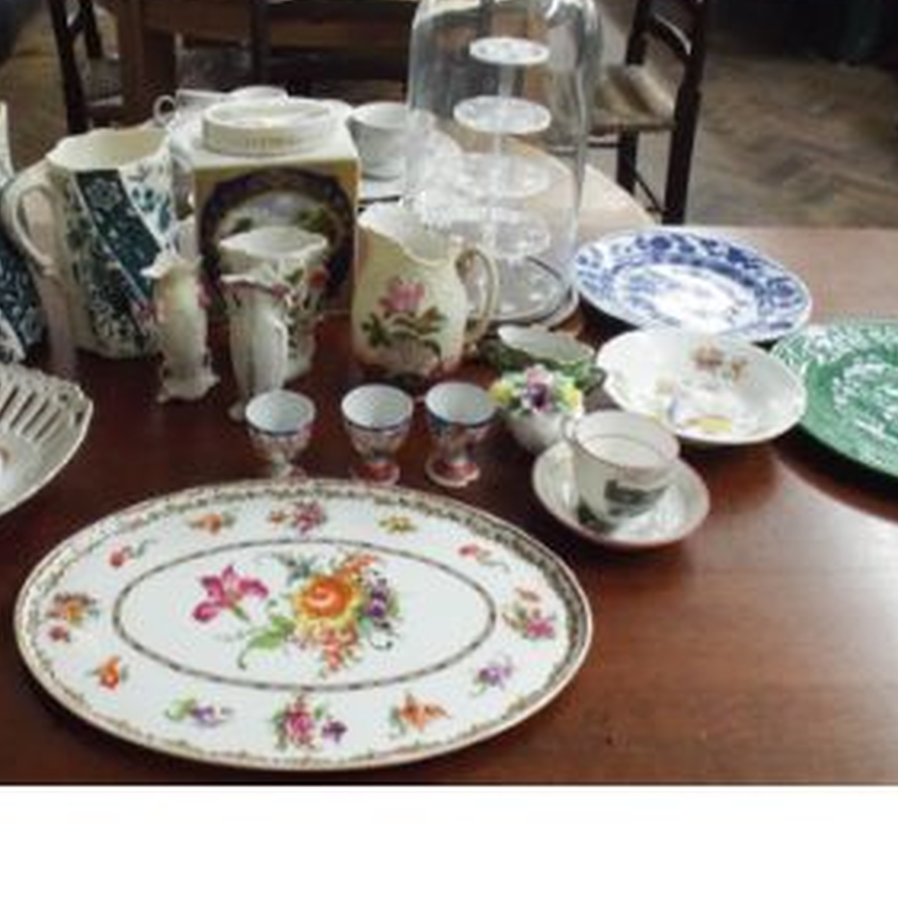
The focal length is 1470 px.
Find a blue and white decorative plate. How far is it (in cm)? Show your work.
Pixel: (691, 286)
Opposite edges: (576, 263), (810, 305)
Apparent span = √((810 - 576)² + (305 - 263)²) = 238 px
Physical span ≈ 22.3 cm
Distance = focal length × physical span / apparent span = 1470 × 22.3 / 238 = 137.7 cm
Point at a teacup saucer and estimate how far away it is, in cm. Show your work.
Pixel: (634, 532)
Opposite edges: (535, 490), (704, 519)
Apparent span = √((704 - 535)² + (519 - 490)²) = 171 px
Physical span ≈ 13.0 cm
Distance = focal length × physical span / apparent span = 1470 × 13.0 / 171 = 111.8 cm
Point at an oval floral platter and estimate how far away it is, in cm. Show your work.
Pixel: (301, 627)
Opposite edges: (14, 621), (589, 627)
Apparent span = √((589 - 14)² + (627 - 621)²) = 575 px
Physical span ≈ 40.1 cm
Distance = focal length × physical span / apparent span = 1470 × 40.1 / 575 = 102.5 cm
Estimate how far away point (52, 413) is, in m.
1.17
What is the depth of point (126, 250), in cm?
121.2
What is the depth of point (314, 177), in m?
1.24
